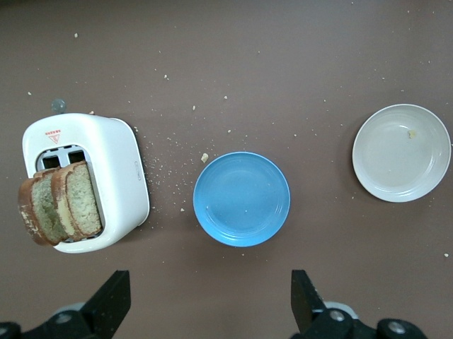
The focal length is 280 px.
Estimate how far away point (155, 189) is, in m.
0.587
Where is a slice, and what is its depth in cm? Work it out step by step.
Location: (73, 193)
Endpoints: (66, 166), (84, 237)
Apparent span = sqrt((84 - 66)^2 + (237 - 166)^2) = 73 px
Actual span ≈ 10.3 cm
Distance = focal length * actual span / apparent span = 280 * 10.3 / 73 = 39.5 cm
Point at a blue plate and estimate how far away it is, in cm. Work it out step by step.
Location: (241, 192)
Endpoints: (193, 199), (289, 199)
Apparent span = 289 - 193 = 96 px
Actual span ≈ 19.8 cm
Distance = focal length * actual span / apparent span = 280 * 19.8 / 96 = 57.8 cm
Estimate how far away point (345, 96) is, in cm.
56.0
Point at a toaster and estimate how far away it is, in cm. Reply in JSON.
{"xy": [65, 139], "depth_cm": 41.7}
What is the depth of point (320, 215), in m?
0.587
